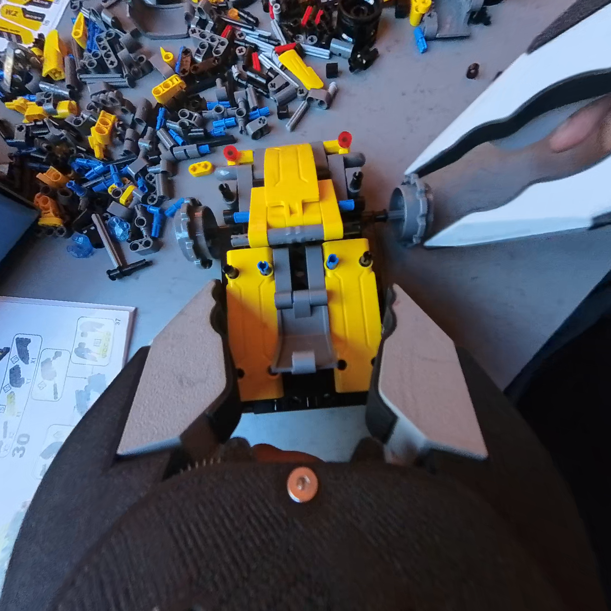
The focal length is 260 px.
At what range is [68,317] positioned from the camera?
0.538ft

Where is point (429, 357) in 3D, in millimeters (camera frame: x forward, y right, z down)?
(84, 41, 17)

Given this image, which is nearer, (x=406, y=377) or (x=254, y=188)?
(x=406, y=377)

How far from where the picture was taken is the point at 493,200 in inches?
6.64

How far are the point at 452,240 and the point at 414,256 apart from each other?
0.029 meters

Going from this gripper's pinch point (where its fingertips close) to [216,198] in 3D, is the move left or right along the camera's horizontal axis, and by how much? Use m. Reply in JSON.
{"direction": "left", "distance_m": 0.060}

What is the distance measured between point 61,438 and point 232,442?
162 mm

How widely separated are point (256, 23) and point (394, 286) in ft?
0.743

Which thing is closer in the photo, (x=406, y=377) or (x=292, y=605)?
(x=292, y=605)

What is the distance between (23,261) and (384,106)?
269 millimetres

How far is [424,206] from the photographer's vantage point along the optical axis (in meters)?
0.131

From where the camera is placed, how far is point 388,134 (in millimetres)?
178

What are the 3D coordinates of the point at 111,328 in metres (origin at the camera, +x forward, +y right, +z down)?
(0.162, -0.122, 0.014)

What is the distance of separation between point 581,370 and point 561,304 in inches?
3.08

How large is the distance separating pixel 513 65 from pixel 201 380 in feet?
0.608

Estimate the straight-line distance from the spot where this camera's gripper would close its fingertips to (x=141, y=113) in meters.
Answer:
0.165

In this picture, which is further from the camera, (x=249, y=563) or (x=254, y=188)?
(x=254, y=188)

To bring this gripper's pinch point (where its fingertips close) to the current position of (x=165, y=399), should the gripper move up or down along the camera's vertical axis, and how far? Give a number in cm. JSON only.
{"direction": "down", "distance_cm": 4.1}

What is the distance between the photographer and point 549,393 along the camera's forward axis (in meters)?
0.201

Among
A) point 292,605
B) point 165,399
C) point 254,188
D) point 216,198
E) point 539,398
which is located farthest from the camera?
point 539,398

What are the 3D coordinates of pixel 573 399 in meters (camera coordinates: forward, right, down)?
(0.186, 0.195, 0.068)

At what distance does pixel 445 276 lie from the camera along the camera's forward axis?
0.163m

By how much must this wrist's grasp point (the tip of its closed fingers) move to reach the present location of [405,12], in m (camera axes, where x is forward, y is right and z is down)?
(0.035, 0.073, -0.199)

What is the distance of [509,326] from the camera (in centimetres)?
15.7

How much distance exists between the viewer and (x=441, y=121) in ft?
0.584

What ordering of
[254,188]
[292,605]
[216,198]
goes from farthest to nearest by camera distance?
[216,198] → [254,188] → [292,605]

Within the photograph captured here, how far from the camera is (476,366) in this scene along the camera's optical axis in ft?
0.265
